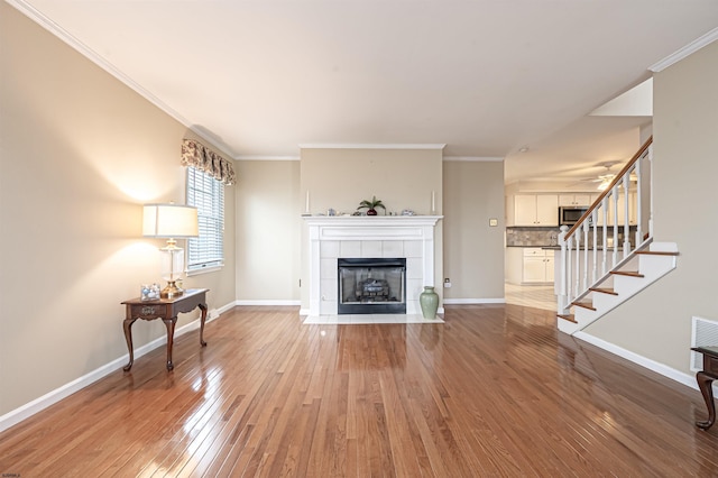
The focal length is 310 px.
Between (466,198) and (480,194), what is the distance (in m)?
0.28

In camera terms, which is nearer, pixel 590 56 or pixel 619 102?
pixel 590 56

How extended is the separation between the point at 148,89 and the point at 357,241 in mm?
3119

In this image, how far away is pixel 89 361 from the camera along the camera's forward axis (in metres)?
2.51

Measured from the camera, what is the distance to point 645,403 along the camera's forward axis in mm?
2180

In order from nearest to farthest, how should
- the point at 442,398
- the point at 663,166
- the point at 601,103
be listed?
1. the point at 442,398
2. the point at 663,166
3. the point at 601,103

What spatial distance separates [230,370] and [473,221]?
4.67m

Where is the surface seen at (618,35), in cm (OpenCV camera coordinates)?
(194, -152, 232)

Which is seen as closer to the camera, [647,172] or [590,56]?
[590,56]

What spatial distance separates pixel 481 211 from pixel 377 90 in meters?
3.50

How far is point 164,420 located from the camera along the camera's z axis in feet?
6.55

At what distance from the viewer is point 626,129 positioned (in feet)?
14.6

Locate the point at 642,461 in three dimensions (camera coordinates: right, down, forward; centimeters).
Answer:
(145, 114, 159)

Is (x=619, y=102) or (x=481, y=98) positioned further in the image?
(x=619, y=102)

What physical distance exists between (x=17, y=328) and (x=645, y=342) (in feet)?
16.0

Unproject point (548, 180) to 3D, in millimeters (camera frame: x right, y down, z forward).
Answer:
(4782, -1490, 7871)

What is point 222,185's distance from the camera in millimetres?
5043

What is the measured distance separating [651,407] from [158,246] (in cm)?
447

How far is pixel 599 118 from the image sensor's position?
4.09m

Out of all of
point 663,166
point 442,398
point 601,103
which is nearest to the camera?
point 442,398

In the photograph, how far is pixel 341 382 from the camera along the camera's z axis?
2.54 m

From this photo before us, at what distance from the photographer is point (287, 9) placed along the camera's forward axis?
2.04 meters

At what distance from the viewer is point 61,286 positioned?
90.0 inches
